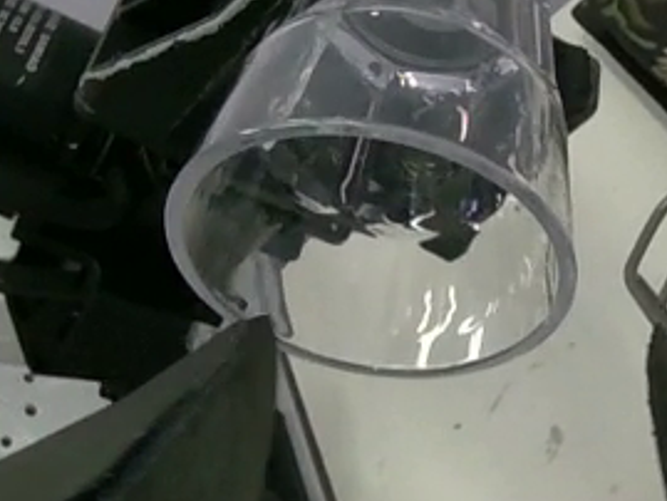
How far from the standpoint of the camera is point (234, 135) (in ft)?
0.47

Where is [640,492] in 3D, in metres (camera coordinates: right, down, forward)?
(0.150, 0.118, 0.467)

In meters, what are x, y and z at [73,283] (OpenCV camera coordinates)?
(-0.087, 0.011, 0.345)

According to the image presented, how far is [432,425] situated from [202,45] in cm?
42.6

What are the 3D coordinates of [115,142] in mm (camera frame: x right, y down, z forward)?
(-64, -33, 300)

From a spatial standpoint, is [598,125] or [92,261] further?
[598,125]

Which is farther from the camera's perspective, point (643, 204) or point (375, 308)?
point (643, 204)

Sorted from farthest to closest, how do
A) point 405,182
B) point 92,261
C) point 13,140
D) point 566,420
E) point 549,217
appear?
1. point 566,420
2. point 92,261
3. point 13,140
4. point 405,182
5. point 549,217

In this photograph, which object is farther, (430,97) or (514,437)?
(514,437)

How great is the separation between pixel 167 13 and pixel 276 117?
84 mm

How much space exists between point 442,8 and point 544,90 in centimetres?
2.1

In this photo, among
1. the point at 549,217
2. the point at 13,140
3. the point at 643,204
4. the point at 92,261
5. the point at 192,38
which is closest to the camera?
the point at 549,217

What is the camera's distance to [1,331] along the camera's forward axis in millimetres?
380

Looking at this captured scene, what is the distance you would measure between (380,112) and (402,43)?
1.6cm

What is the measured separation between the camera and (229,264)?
0.17 meters

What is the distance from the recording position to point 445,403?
1.917ft

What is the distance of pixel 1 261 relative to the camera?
0.36 meters

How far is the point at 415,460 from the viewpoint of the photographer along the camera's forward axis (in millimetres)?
576

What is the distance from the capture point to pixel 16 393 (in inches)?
19.15

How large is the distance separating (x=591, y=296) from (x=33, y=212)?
1.141 feet

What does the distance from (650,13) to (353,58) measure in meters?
0.52

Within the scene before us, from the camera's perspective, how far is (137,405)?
0.368ft

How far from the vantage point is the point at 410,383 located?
2.007ft
